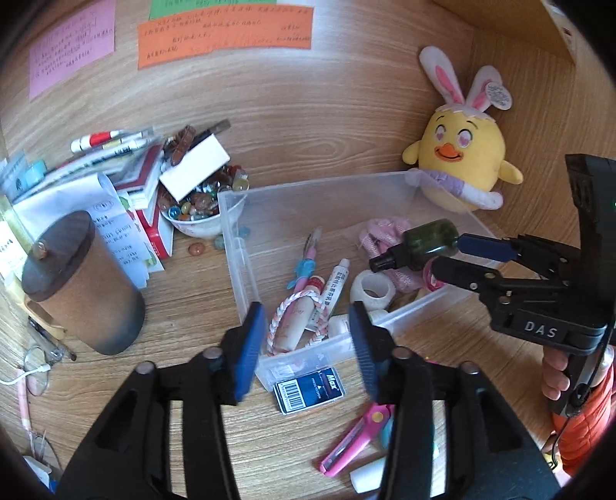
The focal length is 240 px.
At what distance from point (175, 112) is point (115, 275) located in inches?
7.79

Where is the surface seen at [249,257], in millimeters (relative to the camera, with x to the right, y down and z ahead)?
(-64, 10, 253)

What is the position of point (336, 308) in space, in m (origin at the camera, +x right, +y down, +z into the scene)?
(0.027, 0.056, 0.216)

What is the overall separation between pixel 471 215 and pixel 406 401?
0.244m

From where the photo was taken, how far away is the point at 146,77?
16.7 centimetres

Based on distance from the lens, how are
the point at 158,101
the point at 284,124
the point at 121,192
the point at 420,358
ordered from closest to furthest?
the point at 420,358
the point at 121,192
the point at 158,101
the point at 284,124

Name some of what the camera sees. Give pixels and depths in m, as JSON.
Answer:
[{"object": "desk", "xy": [193, 308], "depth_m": 0.207}, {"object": "bottle", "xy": [431, 242], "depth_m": 0.199}, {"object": "blue staple box", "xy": [308, 390], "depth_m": 0.158}]

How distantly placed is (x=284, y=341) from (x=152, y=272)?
0.591 ft

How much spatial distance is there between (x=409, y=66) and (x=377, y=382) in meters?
0.405

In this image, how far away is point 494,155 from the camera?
0.245m

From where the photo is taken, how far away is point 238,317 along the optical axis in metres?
0.206

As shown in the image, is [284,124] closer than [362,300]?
No

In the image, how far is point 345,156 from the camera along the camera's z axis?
35.4 centimetres

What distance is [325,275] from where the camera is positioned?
24.2 centimetres

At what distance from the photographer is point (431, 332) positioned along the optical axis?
0.202m

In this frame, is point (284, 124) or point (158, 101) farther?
point (284, 124)

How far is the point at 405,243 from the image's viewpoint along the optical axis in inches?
8.21

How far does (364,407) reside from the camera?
154 mm
